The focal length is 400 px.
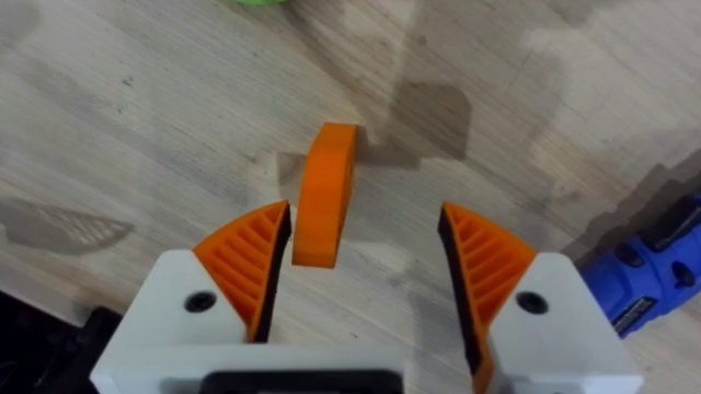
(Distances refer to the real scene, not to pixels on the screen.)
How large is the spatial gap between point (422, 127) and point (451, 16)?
0.193ft

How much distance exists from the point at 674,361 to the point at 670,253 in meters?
0.138

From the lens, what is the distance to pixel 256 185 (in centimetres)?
25.8

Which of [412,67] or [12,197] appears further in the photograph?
[12,197]

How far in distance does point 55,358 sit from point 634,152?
438 millimetres

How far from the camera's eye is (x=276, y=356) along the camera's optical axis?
10.6 cm

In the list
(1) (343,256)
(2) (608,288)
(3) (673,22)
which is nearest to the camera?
(3) (673,22)

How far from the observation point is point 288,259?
0.284 meters

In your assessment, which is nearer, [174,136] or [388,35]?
[388,35]

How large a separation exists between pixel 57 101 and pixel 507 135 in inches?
10.70

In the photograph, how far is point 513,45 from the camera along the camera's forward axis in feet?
0.662

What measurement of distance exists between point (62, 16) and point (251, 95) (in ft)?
0.366

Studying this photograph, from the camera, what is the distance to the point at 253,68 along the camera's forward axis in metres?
0.223

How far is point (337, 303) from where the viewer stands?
0.297 meters

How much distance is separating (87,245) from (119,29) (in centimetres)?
16.8

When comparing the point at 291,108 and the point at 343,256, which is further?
the point at 343,256

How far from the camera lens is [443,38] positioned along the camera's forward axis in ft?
0.670

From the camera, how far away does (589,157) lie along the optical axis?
0.735 ft

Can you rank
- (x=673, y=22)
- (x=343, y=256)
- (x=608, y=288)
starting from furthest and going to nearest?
(x=343, y=256) > (x=608, y=288) > (x=673, y=22)

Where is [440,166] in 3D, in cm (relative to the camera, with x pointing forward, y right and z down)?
(23.7, 5.1, -1.4)

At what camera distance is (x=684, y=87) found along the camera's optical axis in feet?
0.661

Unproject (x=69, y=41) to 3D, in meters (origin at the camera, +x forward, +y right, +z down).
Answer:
(0.229, -0.163, -0.086)

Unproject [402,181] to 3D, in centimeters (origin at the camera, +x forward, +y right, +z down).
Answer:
(24.5, 2.9, -0.6)
